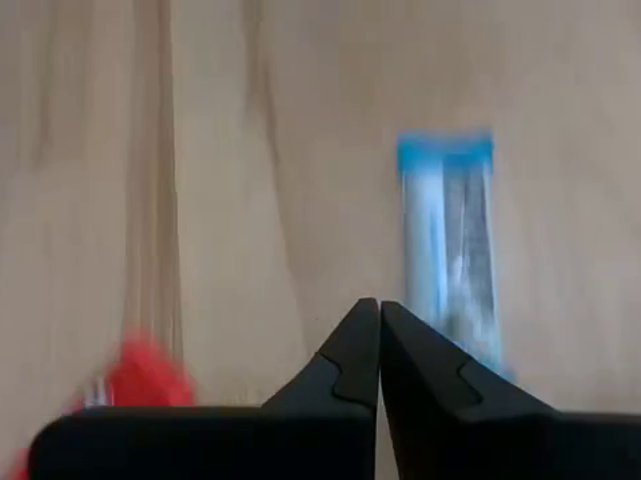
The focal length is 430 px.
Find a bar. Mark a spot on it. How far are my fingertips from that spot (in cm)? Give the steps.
Where the fingertips would meet: pixel (385, 315), depth ~ 10.9 cm
Bar: pixel (449, 240), depth ~ 15.0 cm
Ahead = object depth - fingertip depth = 15.0 - 10.9 = 4.1 cm
Right of the fingertips ~ 2.6 cm
Down from the fingertips ~ -1.9 cm
Total distance = sqrt(ahead**2 + right**2 + down**2) = sqrt(4.1**2 + 2.6**2 + (-1.9)**2) = 5.2 cm
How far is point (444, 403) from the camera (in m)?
0.06
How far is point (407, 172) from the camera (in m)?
0.16
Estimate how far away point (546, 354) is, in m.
0.13
